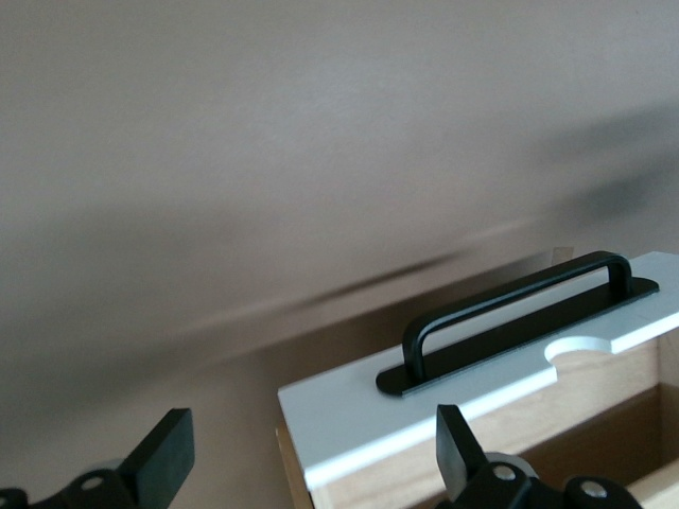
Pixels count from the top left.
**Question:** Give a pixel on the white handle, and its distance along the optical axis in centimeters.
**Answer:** not found

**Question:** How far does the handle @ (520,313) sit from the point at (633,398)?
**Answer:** 17.5 cm

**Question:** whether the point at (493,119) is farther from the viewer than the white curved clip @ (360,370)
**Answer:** not in this picture

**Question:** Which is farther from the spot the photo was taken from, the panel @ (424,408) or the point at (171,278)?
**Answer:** the point at (171,278)

